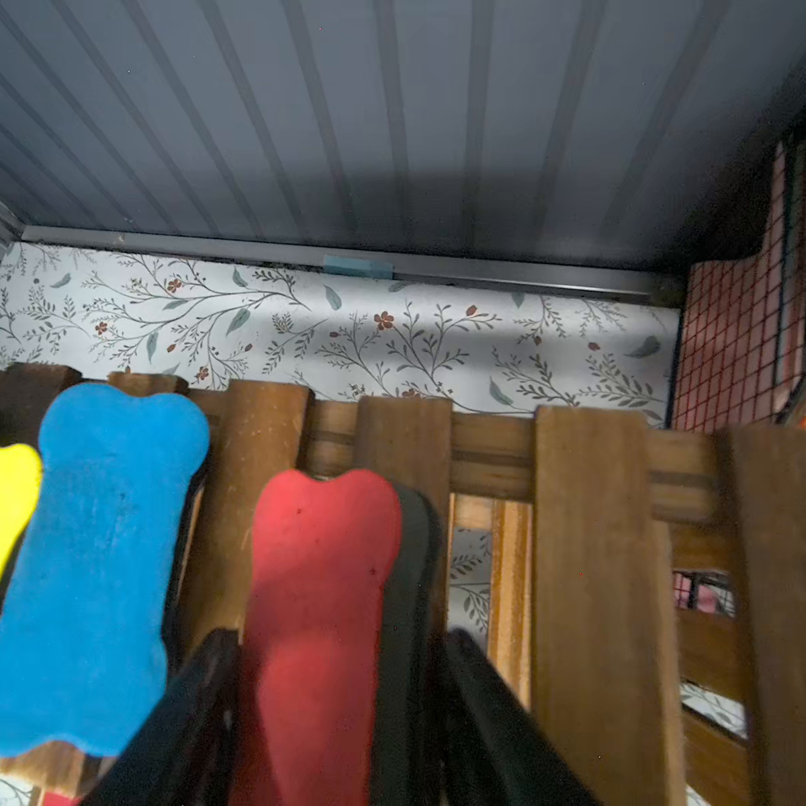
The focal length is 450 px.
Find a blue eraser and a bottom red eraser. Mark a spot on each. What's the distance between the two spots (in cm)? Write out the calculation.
Blue eraser: pixel (64, 678), depth ≈ 9.2 cm
Bottom red eraser: pixel (329, 527), depth ≈ 9.3 cm
Offset in the image plane ≈ 6.1 cm
Depth offset = 9.3 - 9.2 = 0.1 cm
Straight-line distance = √(offset in the image plane² + depth offset²) = √(6.1² + 0.1²) = 6.1 cm
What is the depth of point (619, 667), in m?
0.09
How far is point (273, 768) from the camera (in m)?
0.08
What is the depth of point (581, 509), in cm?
10.2
